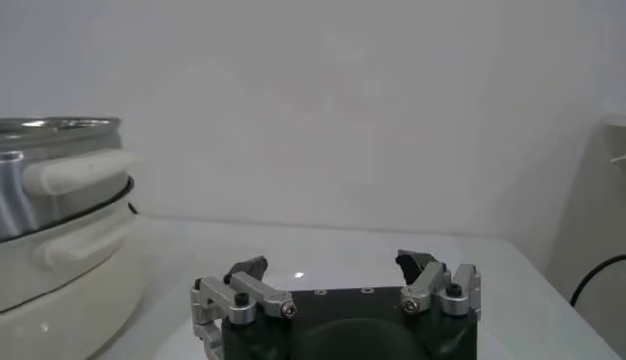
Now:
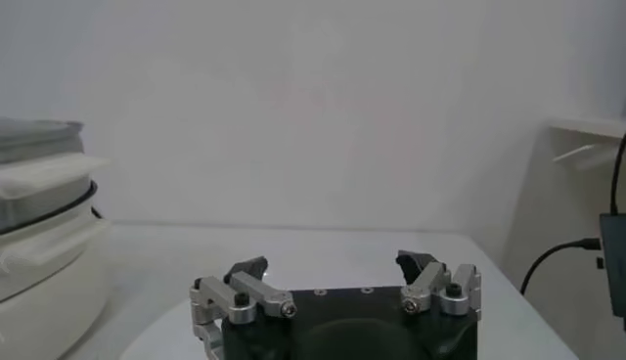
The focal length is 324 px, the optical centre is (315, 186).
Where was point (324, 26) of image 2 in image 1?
[360, 21]
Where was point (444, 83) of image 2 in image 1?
[487, 79]
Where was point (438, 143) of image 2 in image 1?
[479, 142]
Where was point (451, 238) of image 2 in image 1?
[490, 243]
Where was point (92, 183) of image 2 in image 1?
[129, 179]
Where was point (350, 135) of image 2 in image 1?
[385, 133]
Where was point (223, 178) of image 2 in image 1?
[254, 176]
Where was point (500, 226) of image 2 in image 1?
[545, 232]
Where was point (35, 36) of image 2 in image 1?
[80, 37]
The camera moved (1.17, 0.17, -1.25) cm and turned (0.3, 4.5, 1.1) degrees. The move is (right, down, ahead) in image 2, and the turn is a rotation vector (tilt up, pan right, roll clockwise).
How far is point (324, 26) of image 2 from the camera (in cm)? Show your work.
Same point in image 1: (360, 21)
Lens distortion: small
Corrected for the turn = (360, 21) rotated by (-0.3, -4.5, -1.1) degrees = (331, 24)
Disparity in x = 331 - 324 = 7 px, too small to triangulate
Depth ≈ 52.3 cm
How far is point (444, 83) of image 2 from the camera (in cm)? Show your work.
Same point in image 1: (487, 79)
Lens distortion: small
Corrected for the turn = (487, 79) rotated by (-0.3, -4.5, -1.1) degrees = (453, 82)
Disparity in x = 453 - 444 = 9 px, too small to triangulate
Depth ≈ 53.6 cm
